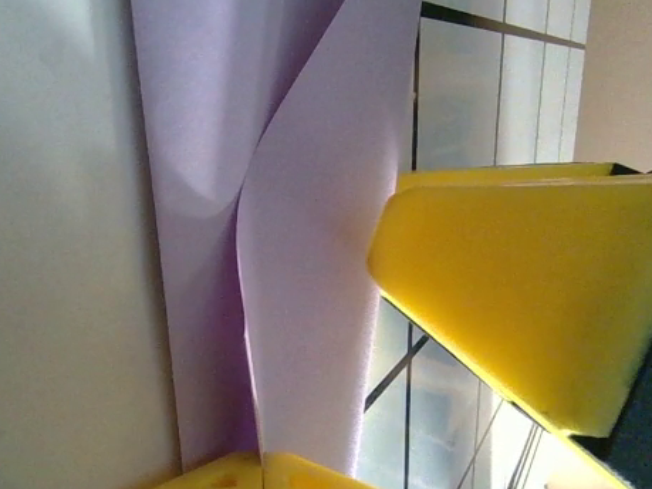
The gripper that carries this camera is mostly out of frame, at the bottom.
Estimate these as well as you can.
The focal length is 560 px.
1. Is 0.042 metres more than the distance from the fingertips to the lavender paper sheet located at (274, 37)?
nope
